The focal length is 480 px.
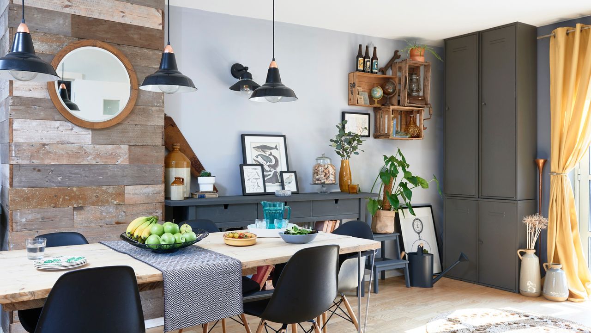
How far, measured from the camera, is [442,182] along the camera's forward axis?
562 centimetres

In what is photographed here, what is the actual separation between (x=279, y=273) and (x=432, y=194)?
304cm

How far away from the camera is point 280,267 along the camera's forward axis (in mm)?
3070

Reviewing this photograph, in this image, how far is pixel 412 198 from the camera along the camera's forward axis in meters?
5.42

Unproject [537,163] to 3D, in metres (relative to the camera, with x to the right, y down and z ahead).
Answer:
(2.36, -0.03, 4.72)

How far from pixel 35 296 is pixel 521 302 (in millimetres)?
3987

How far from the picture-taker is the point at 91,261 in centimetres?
218

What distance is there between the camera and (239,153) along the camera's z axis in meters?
4.35

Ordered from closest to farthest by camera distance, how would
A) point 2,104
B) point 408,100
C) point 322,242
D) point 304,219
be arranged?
point 322,242 < point 2,104 < point 304,219 < point 408,100

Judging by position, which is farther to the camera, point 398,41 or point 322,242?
point 398,41

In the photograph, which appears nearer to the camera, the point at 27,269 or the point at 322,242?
the point at 27,269

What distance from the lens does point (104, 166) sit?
135 inches

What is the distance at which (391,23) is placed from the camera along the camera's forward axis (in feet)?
15.2

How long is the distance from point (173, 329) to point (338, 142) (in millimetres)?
2917

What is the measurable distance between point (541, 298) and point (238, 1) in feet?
12.4

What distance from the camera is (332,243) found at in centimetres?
272

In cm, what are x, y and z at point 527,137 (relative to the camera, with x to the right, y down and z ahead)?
(225, -29, 471)

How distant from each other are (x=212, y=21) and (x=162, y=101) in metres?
0.99

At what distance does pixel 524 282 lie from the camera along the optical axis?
4.52 m

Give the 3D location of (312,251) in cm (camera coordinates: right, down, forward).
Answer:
(8, 40, 226)

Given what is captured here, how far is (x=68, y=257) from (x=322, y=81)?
3.20 metres

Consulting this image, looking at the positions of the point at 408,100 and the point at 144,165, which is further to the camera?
the point at 408,100

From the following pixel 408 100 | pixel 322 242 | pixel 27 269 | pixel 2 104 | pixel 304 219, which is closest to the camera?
pixel 27 269
